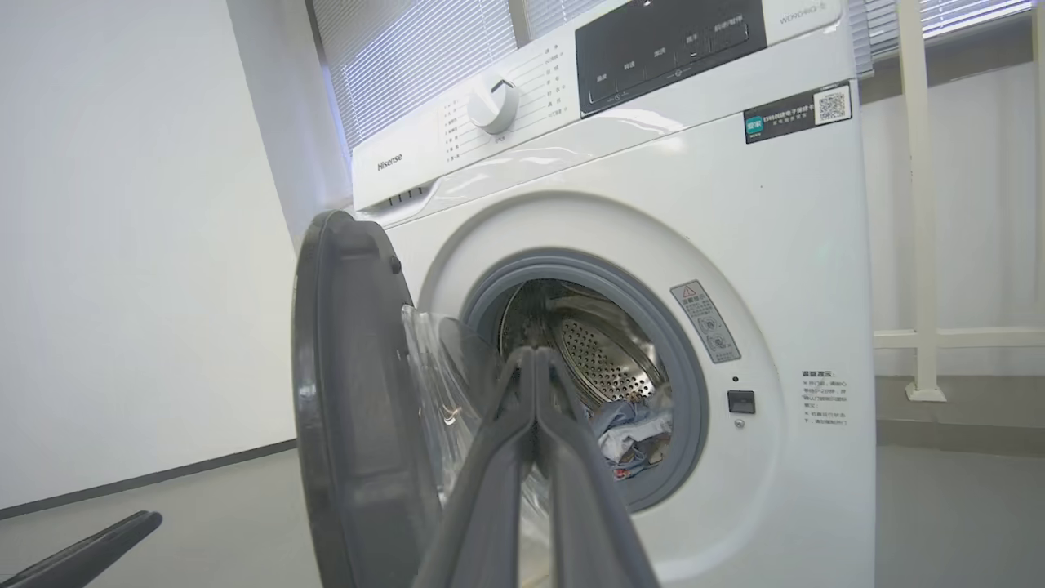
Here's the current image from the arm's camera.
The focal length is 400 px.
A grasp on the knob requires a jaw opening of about 0.051 m.
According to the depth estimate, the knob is 0.394 m from the camera.
